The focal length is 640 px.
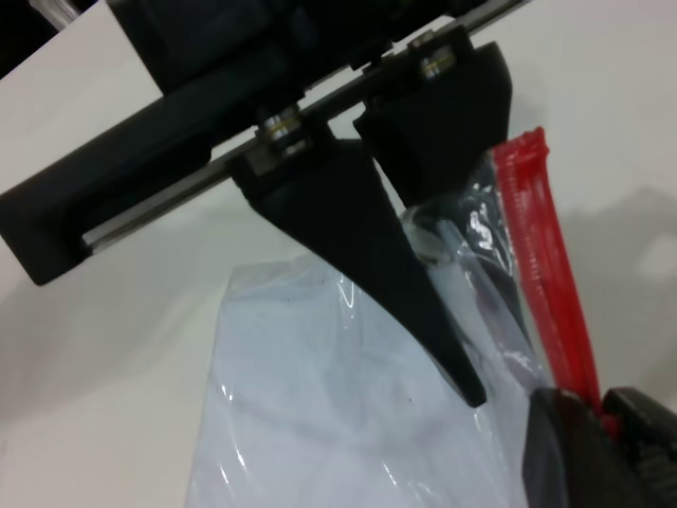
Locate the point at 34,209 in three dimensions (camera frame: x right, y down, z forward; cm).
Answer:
(-6.0, -1.0, 13.1)

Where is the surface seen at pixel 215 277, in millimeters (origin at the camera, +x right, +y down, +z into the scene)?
(-64, 10, 349)

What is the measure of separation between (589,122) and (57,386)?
12.25 inches

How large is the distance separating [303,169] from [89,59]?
49.1 cm

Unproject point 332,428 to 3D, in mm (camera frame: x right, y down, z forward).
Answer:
(0, 71, 270)

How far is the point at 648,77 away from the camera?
28.6cm

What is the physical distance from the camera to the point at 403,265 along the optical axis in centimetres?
15.2

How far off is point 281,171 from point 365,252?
2.7 centimetres

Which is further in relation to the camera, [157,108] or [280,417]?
[280,417]

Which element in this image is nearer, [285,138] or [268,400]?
[285,138]

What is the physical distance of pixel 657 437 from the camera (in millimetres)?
109

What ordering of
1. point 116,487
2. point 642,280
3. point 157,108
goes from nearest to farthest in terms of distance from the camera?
point 157,108
point 642,280
point 116,487

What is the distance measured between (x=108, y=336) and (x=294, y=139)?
270 millimetres

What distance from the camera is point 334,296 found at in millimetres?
302

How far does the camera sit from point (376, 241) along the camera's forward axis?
0.148 meters

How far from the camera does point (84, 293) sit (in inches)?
15.68

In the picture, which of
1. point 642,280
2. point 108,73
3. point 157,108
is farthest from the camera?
point 108,73

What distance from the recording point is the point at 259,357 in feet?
1.004

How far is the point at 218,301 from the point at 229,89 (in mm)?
225

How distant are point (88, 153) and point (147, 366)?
230 mm

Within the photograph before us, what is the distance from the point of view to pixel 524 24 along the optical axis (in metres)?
0.337

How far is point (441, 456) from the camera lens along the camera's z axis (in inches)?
9.52

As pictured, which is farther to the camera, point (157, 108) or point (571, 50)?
point (571, 50)
